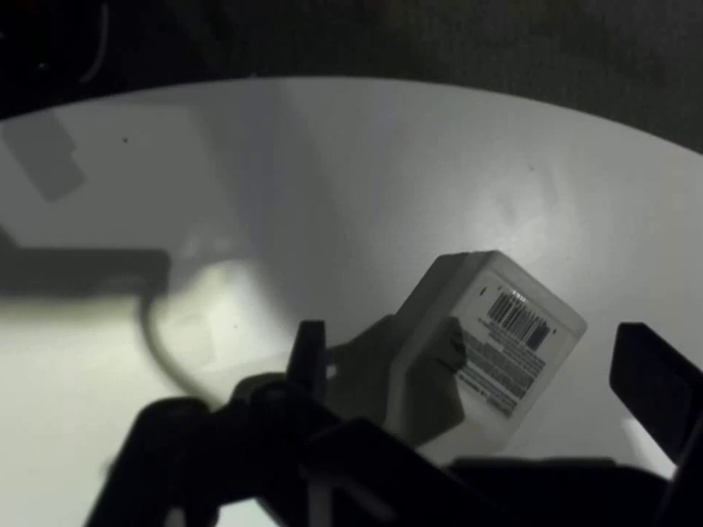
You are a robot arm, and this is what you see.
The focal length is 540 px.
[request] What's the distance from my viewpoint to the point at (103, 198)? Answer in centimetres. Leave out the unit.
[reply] 23.6
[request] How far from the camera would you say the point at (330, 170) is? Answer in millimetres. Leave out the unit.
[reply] 251
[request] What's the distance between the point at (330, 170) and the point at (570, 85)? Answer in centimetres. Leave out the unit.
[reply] 90.4
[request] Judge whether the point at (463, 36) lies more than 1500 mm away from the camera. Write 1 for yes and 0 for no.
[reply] 0
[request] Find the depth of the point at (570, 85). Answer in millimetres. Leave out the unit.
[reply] 996
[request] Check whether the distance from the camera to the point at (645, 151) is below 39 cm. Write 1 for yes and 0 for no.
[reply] 1
